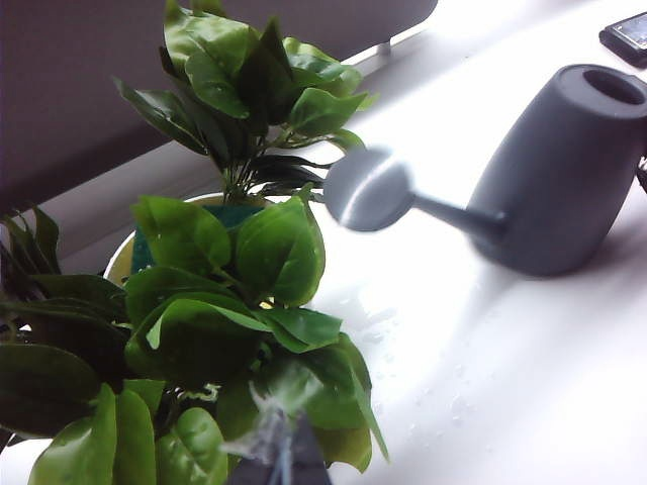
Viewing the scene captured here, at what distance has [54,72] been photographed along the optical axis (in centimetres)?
45.9

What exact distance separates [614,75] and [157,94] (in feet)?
1.213

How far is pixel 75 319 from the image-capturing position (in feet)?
0.728

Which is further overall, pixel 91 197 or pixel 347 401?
pixel 91 197

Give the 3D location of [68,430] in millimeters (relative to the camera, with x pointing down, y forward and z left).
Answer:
(83, 203, 116)

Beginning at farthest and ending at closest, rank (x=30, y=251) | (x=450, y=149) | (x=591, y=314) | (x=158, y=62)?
1. (x=450, y=149)
2. (x=158, y=62)
3. (x=591, y=314)
4. (x=30, y=251)

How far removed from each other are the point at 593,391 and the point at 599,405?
12mm

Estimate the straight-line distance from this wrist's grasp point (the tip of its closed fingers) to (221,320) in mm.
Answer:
119

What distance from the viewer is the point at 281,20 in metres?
0.566

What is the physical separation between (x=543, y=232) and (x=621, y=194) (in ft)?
0.238

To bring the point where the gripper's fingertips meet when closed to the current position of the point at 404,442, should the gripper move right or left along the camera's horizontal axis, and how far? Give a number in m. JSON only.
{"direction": "right", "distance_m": 0.071}

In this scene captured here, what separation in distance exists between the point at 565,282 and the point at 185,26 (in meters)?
0.410

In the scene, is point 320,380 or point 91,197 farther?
point 91,197

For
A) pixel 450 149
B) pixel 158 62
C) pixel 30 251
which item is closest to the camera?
pixel 30 251

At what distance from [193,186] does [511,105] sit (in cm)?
43.7

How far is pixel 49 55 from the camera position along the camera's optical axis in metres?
0.446

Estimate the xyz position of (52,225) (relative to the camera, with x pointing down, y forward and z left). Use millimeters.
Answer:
(-11, 289, 176)

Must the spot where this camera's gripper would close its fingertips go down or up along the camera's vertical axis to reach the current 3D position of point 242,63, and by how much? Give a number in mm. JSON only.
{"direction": "up", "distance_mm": 158}

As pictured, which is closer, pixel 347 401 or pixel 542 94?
pixel 347 401

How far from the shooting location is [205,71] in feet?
0.974

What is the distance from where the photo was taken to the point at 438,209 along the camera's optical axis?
39.9 cm

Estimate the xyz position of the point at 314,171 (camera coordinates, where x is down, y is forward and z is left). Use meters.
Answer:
(-0.060, 0.376, 0.014)

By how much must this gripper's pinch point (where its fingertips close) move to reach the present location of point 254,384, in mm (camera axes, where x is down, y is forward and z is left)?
(29, 124, 28)

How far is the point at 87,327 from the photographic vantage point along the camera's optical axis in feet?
0.732

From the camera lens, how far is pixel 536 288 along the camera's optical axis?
461 mm

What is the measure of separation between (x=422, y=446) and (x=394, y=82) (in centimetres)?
50.3

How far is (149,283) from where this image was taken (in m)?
0.207
